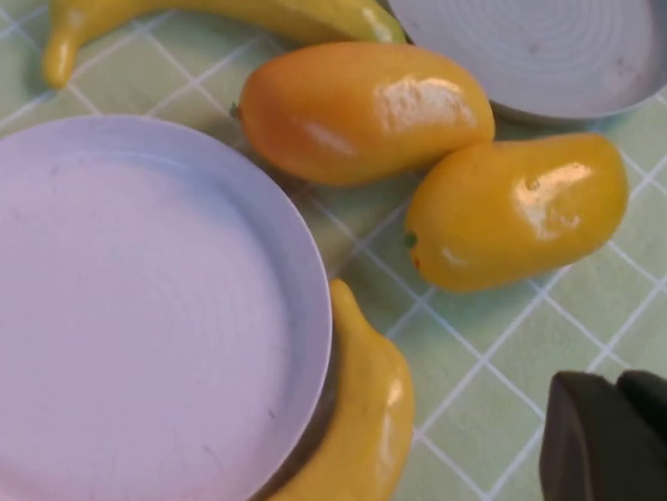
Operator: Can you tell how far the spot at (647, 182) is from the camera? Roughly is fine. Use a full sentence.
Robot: Measured from the camera, the spot at (647, 182) is 38 centimeters away.
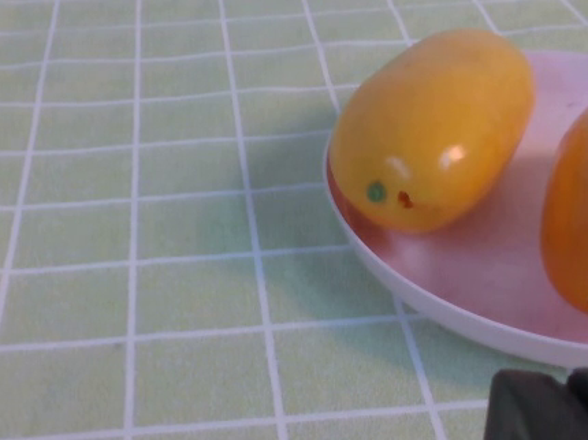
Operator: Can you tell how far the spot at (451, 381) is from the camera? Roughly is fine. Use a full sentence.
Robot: Measured from the camera, the spot at (451, 381) is 27 centimeters away.
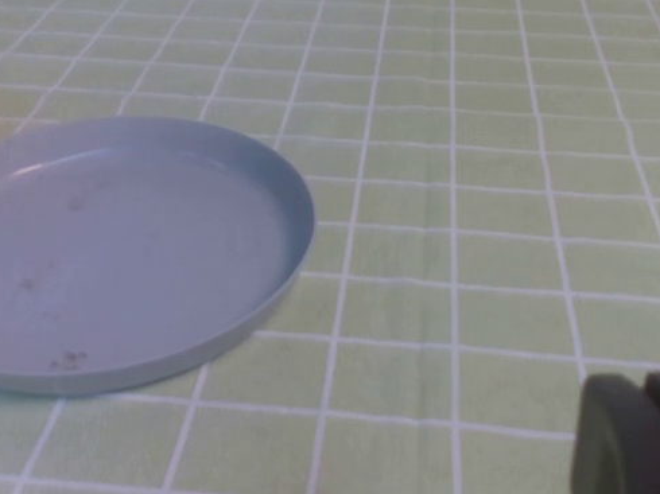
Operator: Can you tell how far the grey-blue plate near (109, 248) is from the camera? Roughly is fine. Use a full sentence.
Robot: Measured from the camera, the grey-blue plate near (109, 248) is 38 centimeters away.
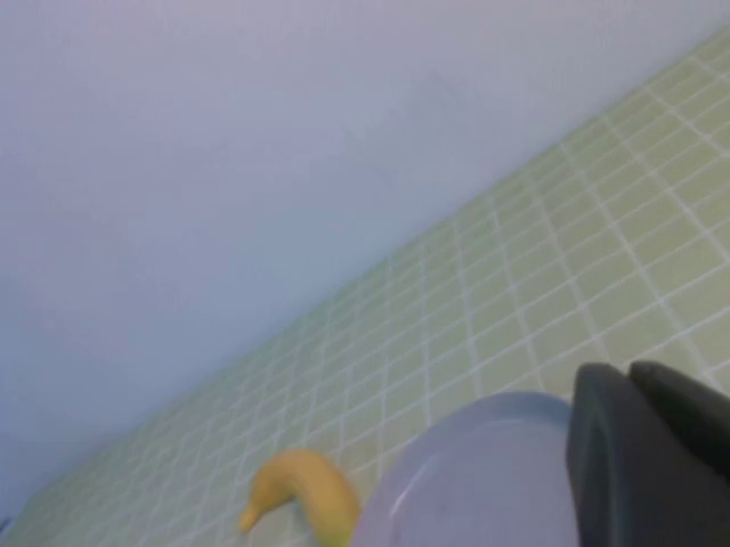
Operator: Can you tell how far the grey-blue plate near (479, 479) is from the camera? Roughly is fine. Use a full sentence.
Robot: Measured from the camera, the grey-blue plate near (479, 479) is 46 centimeters away.
